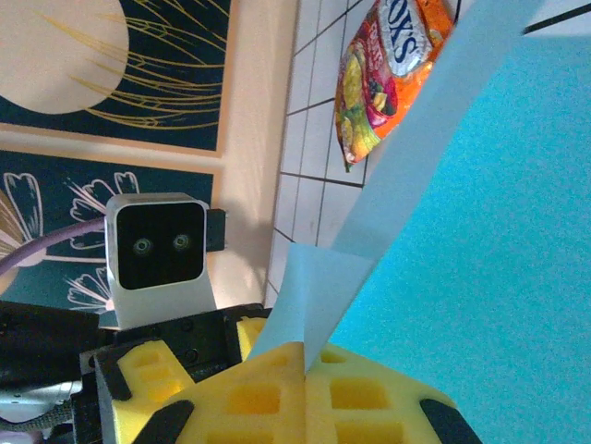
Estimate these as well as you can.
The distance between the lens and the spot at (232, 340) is 18 cm.
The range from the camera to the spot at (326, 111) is 47 cm.
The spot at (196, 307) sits 20 cm from the camera.
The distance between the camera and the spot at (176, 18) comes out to 62 cm.
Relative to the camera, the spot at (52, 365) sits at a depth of 21 cm.
